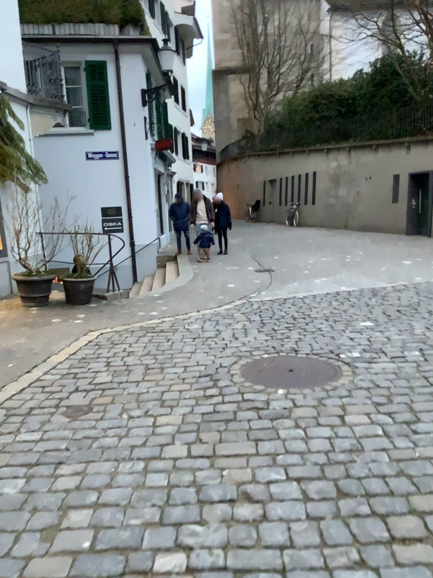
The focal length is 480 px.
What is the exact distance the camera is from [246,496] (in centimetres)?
209

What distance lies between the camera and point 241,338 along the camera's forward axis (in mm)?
4602

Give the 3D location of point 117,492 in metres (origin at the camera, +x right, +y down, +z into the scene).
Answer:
(-0.45, 0.95, 2.17)

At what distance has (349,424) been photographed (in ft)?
8.84

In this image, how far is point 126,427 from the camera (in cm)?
282

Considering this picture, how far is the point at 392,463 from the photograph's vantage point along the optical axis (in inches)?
89.8

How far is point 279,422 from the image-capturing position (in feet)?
9.10

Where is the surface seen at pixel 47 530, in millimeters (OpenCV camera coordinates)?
(-684, 1008, 1937)

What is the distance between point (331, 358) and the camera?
3.85 metres

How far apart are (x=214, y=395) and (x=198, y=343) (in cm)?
133

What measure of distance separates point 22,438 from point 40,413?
34 centimetres

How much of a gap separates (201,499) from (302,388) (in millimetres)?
1361

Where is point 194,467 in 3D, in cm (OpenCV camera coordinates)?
(-11, 91, 234)

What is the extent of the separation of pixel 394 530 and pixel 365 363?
6.35ft

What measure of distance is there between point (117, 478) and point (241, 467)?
1.96 feet

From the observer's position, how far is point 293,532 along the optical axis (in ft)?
6.07

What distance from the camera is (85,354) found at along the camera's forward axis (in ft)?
14.2
